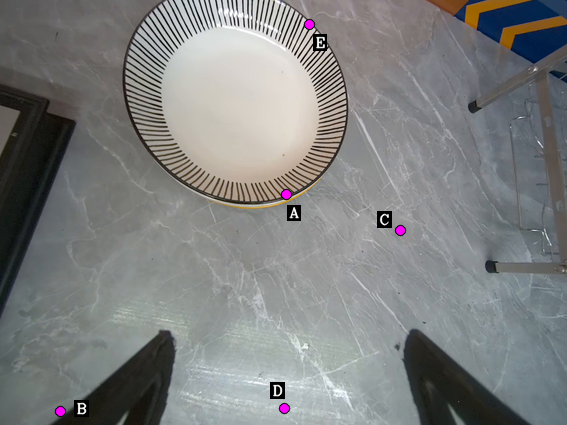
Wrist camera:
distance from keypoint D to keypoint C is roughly 231 millimeters
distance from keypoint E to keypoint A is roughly 174 millimeters
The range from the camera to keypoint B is 207 millimeters.
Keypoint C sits 303 millimeters from the camera.
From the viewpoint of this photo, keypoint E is 246 millimeters away.
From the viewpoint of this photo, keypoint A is 218 millimeters away.
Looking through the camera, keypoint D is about 246 millimeters away.
